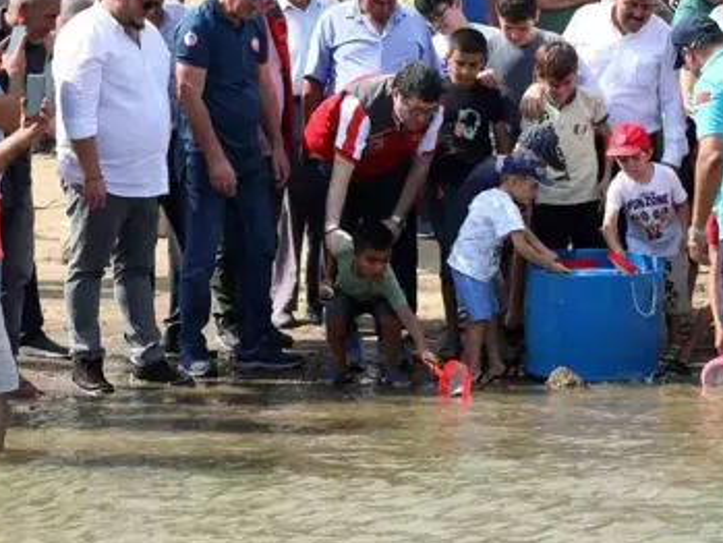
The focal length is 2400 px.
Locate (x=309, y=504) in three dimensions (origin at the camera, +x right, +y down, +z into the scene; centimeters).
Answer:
(-18, 82, 841)

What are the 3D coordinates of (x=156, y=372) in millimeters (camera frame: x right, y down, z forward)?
(-904, 443, 10612)

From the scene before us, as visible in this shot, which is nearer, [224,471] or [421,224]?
[224,471]

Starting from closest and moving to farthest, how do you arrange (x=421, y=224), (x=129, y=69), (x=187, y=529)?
1. (x=187, y=529)
2. (x=129, y=69)
3. (x=421, y=224)

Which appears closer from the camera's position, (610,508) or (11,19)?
(610,508)

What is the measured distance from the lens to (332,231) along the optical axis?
34.7 ft

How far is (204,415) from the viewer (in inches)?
399

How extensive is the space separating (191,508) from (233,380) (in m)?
2.52

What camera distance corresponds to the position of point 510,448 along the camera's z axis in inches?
367

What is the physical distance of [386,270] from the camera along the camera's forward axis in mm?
10628

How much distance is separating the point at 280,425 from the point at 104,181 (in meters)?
1.25

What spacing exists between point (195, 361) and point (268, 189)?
851mm

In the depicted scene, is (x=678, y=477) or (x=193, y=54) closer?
(x=678, y=477)

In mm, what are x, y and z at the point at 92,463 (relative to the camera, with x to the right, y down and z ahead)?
(-1018, 725, 9116)

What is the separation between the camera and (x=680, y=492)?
8505 millimetres

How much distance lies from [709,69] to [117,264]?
2769mm

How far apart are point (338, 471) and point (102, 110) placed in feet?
6.67

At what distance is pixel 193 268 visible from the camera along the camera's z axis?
35.2 ft

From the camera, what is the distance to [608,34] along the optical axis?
449 inches

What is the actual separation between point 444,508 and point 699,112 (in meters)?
2.08

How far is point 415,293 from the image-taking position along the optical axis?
11374 millimetres

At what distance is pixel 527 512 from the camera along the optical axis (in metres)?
8.21

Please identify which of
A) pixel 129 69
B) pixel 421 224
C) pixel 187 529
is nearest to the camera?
pixel 187 529
